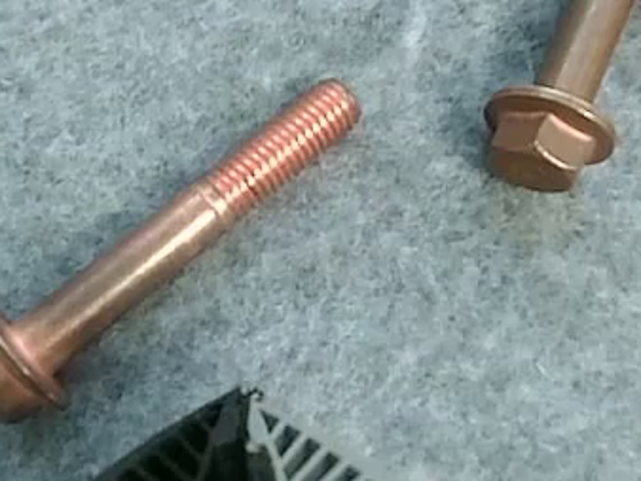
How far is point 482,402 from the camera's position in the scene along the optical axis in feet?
0.444

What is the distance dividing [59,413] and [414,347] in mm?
58

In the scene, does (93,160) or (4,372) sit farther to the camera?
(93,160)

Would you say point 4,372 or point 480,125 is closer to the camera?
point 4,372

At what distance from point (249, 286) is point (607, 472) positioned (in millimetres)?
63

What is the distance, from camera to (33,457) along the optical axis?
0.442 feet

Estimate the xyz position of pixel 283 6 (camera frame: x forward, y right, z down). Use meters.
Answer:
(0.147, -0.006, -0.039)

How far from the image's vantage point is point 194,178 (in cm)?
14.2

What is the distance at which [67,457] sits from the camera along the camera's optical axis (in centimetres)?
13.5

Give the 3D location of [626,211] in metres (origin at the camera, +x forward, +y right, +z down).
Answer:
(0.141, 0.049, -0.005)

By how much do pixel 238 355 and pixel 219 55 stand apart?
0.050m

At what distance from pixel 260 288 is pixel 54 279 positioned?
0.034 m

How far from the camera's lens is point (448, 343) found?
13.7cm

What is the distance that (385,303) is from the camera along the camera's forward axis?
13.8 centimetres

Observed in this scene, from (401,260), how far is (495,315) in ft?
0.057

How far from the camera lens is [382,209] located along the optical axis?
0.141 metres

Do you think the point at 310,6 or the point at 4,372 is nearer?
the point at 4,372

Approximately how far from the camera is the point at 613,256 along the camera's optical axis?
0.457 ft

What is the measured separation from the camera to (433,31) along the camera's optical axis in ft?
0.479

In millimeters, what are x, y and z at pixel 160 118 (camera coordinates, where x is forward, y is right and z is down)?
(144, -27, -20)

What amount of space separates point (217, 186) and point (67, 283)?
1.07 inches
